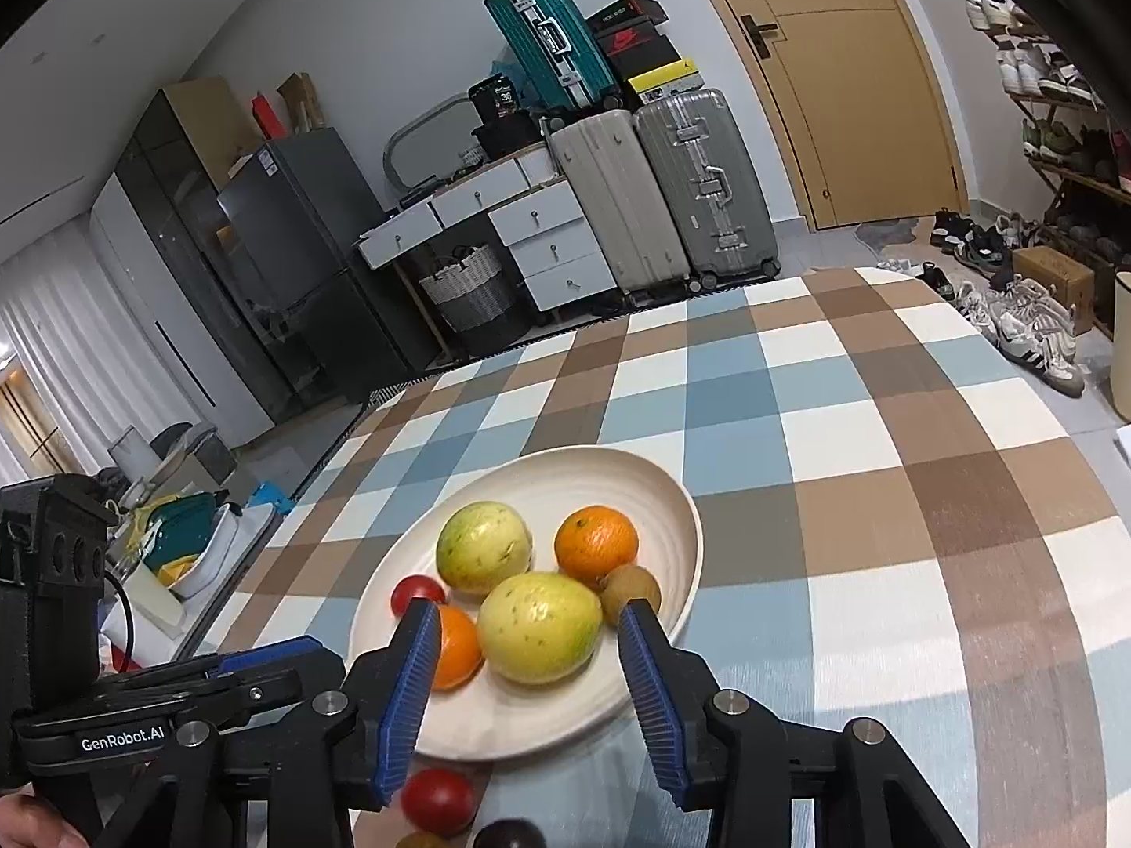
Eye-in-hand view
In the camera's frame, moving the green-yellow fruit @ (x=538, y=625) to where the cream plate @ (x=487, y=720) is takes 3 centimeters to the left, 6 centimeters down and 2 centimeters forward.
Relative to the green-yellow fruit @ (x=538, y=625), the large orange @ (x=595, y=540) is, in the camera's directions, 3 centimeters to the right, 3 centimeters up and 4 centimeters forward.
